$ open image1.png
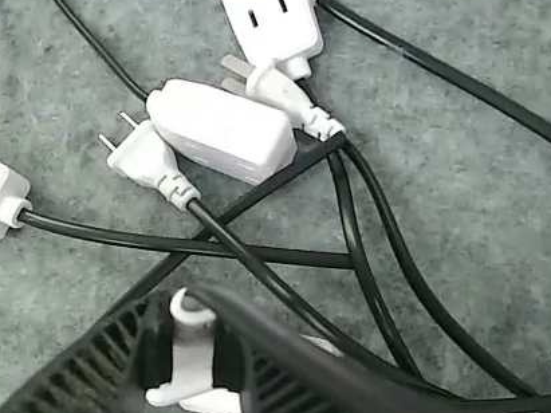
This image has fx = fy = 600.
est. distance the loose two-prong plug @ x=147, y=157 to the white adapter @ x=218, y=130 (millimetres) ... 33
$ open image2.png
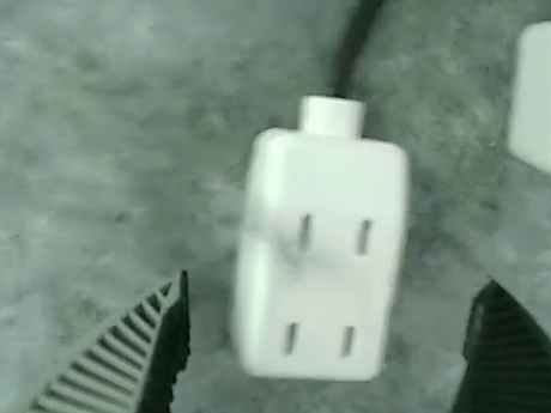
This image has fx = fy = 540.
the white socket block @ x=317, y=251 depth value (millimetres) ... 111
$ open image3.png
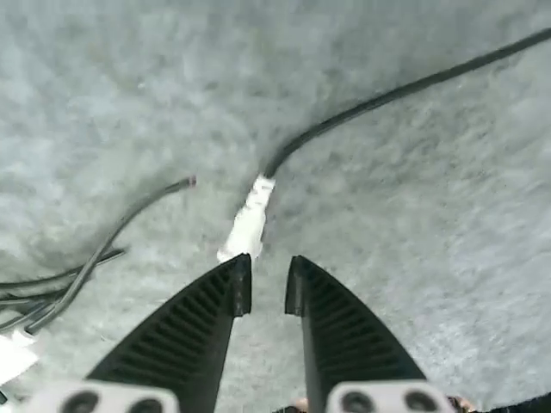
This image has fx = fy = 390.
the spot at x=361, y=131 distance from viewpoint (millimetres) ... 154
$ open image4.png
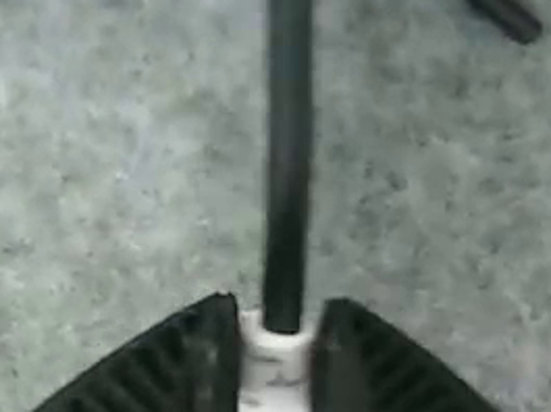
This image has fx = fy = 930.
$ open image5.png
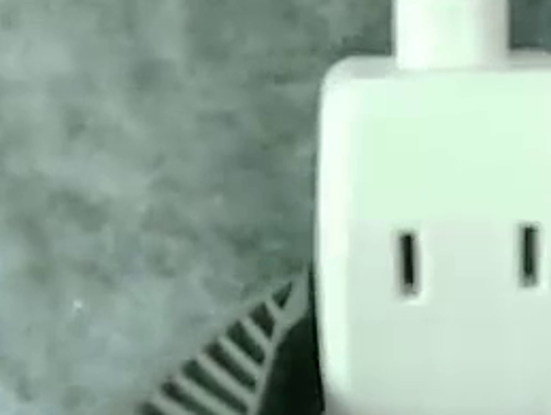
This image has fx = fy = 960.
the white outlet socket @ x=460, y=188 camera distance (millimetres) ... 91
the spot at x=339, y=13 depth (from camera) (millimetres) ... 109
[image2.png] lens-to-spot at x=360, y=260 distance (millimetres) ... 113
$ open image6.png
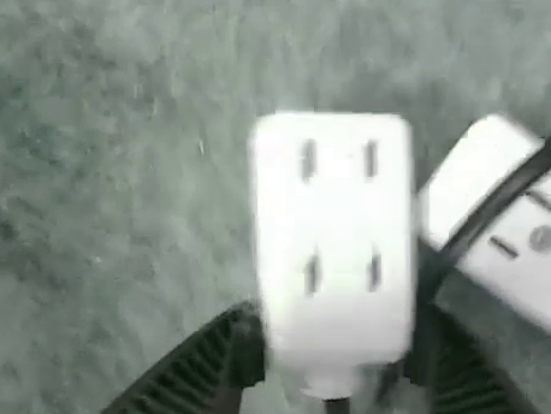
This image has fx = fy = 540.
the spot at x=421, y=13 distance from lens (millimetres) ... 128
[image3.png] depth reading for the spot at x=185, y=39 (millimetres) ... 135
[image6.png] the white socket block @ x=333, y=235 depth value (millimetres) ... 107
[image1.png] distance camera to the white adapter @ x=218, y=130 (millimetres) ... 210
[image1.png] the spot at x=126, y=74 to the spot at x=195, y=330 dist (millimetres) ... 156
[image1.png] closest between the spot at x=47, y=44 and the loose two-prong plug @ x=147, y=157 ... loose two-prong plug @ x=147, y=157
